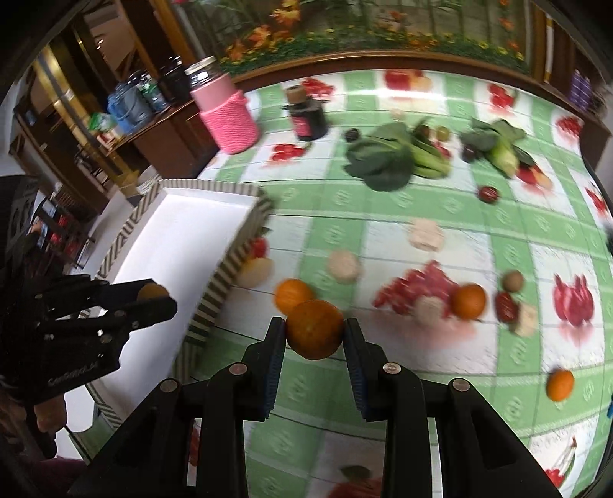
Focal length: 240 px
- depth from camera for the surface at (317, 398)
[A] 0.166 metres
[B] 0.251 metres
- A
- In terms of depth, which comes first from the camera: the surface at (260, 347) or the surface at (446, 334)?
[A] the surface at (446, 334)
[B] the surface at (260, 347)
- B
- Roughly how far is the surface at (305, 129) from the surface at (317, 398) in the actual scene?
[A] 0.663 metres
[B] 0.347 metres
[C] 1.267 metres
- B
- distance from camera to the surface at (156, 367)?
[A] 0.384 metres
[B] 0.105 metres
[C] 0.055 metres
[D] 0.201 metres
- D
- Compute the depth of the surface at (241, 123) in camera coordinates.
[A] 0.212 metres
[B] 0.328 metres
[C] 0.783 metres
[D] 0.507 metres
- B
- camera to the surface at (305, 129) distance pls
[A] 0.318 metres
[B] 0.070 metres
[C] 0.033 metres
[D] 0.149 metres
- A
